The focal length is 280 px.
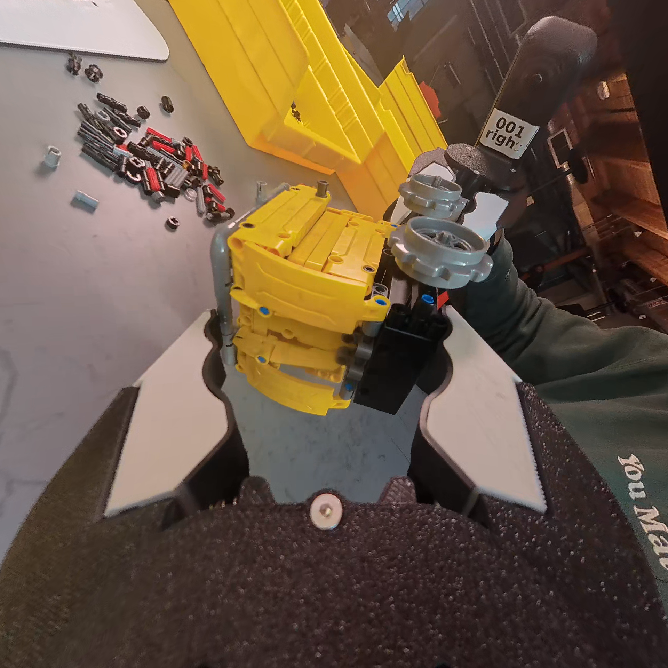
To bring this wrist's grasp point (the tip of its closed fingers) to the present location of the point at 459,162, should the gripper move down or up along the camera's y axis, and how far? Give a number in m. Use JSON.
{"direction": "up", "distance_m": 0.129}

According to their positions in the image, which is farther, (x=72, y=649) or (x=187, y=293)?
(x=187, y=293)

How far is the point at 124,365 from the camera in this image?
0.448 feet

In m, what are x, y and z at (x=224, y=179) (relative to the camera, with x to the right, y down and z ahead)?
(-0.098, -0.138, 0.251)

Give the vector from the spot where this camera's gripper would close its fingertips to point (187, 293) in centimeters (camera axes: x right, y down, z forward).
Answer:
(-9.3, -1.2, 2.5)

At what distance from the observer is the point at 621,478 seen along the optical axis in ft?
0.811

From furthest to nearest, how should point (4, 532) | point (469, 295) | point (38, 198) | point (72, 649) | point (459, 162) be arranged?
point (469, 295), point (459, 162), point (38, 198), point (4, 532), point (72, 649)

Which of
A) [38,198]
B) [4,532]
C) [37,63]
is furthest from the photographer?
[37,63]

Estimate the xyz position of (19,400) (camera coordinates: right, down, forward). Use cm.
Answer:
(-11.9, 2.5, 10.6)

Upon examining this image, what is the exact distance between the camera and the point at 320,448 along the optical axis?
0.213 metres

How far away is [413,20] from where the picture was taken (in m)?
3.708

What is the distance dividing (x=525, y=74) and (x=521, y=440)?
0.267 metres

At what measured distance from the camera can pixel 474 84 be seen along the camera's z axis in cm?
404.7

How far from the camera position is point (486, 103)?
4098mm

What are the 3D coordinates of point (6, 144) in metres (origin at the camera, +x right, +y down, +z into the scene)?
(-0.158, -0.091, 0.135)

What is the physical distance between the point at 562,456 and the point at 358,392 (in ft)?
0.265

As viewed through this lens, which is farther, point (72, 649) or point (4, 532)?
point (4, 532)

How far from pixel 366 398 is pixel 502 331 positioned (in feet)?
1.192

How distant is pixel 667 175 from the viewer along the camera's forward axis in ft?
9.190

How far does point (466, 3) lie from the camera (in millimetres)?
3626

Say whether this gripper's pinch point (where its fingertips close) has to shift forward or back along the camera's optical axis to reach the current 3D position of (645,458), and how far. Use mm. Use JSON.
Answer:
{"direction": "forward", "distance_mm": 98}

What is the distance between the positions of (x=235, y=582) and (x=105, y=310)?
14.7cm

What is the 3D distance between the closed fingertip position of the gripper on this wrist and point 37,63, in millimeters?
223

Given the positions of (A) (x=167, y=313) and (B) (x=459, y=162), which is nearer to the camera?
(A) (x=167, y=313)

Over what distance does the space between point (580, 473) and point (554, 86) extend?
265 mm

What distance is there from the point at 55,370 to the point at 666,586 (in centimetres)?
39.4

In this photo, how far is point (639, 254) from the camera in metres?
4.779
